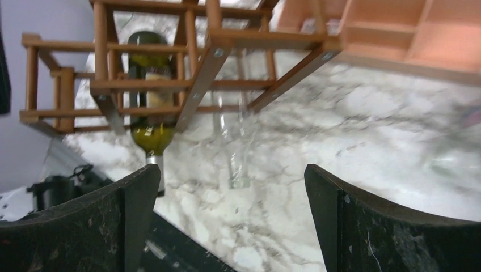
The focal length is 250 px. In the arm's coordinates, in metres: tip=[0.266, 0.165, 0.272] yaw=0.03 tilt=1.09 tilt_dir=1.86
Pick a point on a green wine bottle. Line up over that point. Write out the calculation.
Green wine bottle: at (149, 67)
Spot straight below the gripper: (314, 172)
Gap right in the image ≈ -0.251 m
Gap up in the image ≈ 0.182 m
Image right, in the arm's axes = (cos(yaw), sin(yaw)) = (cos(0.03), sin(0.03)) = (1.000, 0.030)
Image up, in the arm's axes = (-sin(yaw), cos(yaw)) = (-0.030, 1.000)
Move = gap right × image right + gap up × image up = -0.251 × (1.000, 0.030) + 0.182 × (-0.030, 1.000) = (-0.256, 0.174) m
New position = tip + move = (0.266, 0.165) + (-0.256, 0.174) = (0.010, 0.339) m
Length of the move = √((-0.256)² + 0.174²) = 0.310 m
Already lined up (within 0.02 m)? 0.310 ≥ 0.02, so no
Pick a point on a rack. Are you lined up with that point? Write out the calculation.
Rack: at (110, 83)
Spot straight below the gripper: (314, 172)
Gap right in the image ≈ -0.167 m
Gap up in the image ≈ 0.094 m
Image right, in the arm's axes = (cos(yaw), sin(yaw)) = (cos(0.03), sin(0.03)) = (1.000, 0.030)
Image up, in the arm's axes = (-sin(yaw), cos(yaw)) = (-0.030, 1.000)
Move = gap right × image right + gap up × image up = -0.167 × (1.000, 0.030) + 0.094 × (-0.030, 1.000) = (-0.170, 0.089) m
New position = tip + move = (0.266, 0.165) + (-0.170, 0.089) = (0.096, 0.254) m
Length of the move = √((-0.170)² + 0.089²) = 0.192 m
Lined up (within 0.02 m)? 0.192 ≥ 0.02, so no
